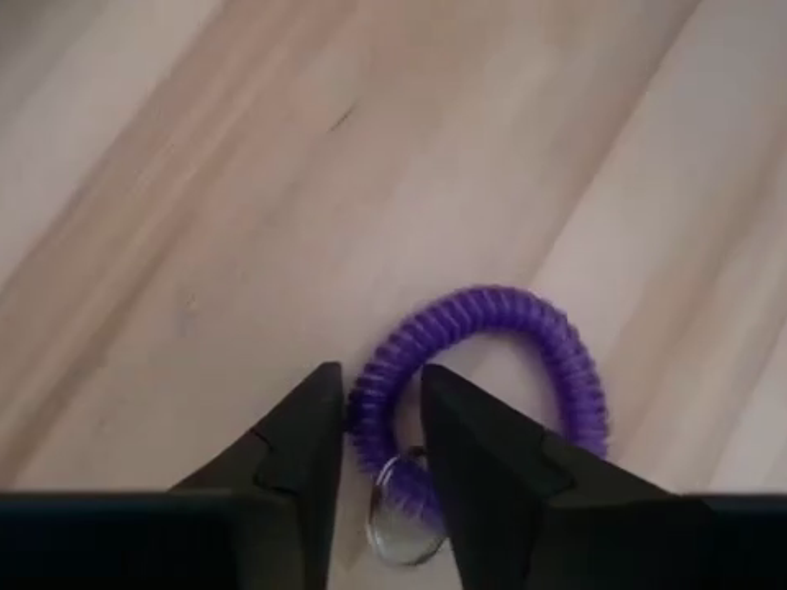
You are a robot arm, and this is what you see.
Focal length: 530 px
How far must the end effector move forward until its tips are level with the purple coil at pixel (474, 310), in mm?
5 mm.
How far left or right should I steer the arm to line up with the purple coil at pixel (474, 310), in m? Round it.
0.02 m right.
